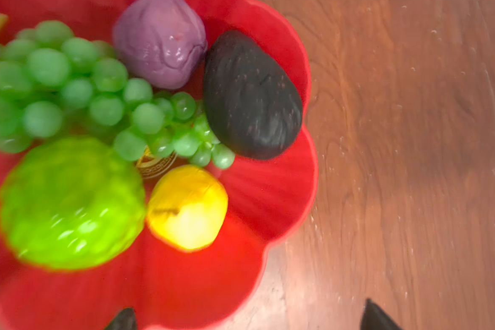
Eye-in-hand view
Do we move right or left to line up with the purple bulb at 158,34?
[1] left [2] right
1
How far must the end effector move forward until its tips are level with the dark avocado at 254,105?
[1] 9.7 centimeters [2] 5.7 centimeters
1
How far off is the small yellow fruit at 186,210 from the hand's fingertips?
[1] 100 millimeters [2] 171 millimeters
1
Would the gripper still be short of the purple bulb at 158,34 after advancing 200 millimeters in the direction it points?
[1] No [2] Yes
1
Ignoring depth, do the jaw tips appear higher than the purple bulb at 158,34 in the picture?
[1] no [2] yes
1
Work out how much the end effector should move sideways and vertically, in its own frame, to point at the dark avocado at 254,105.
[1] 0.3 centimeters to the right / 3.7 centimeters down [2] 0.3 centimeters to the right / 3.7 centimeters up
2
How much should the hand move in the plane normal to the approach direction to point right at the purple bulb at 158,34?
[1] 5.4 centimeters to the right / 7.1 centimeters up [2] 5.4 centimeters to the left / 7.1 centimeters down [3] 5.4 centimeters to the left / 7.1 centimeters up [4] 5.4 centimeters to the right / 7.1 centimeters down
3
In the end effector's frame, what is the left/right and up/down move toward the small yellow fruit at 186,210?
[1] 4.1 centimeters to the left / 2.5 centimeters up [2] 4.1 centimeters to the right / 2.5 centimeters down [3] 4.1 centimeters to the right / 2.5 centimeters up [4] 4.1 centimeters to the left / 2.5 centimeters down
4
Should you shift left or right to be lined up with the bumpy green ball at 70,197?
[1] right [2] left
2
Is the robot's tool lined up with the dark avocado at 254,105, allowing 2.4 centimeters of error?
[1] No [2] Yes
1
